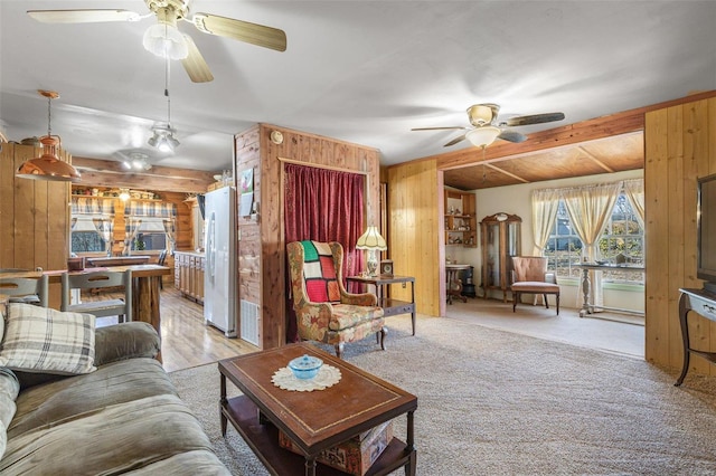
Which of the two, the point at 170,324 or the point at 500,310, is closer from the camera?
the point at 170,324

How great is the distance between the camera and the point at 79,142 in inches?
176

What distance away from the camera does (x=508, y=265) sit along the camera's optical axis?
251 inches

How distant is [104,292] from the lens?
23.4 feet

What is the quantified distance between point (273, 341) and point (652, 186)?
415cm

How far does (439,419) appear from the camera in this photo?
7.11 ft

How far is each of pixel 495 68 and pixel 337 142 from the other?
2262 millimetres

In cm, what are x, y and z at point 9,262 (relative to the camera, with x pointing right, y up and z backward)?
(-393, -27, -374)

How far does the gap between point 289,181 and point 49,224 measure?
2924mm

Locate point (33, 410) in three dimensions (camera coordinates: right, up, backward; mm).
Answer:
(-1414, -752, -1441)

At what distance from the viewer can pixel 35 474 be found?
40.0 inches

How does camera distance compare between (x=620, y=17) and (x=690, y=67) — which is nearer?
(x=620, y=17)

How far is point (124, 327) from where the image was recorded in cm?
213

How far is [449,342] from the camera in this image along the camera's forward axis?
376 centimetres

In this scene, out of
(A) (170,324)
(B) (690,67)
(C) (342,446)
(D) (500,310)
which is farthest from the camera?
(D) (500,310)

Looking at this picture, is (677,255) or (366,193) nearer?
(677,255)

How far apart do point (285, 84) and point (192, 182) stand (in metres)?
4.56

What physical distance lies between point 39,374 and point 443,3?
2.91 metres

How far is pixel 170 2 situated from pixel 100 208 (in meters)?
8.05

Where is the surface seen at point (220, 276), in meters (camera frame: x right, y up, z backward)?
(-1.77, -0.50, -4.28)

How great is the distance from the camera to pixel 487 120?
3.21 m

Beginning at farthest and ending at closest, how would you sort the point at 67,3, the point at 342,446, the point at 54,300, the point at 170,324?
the point at 170,324 > the point at 54,300 > the point at 67,3 > the point at 342,446

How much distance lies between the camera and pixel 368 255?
4.16 metres
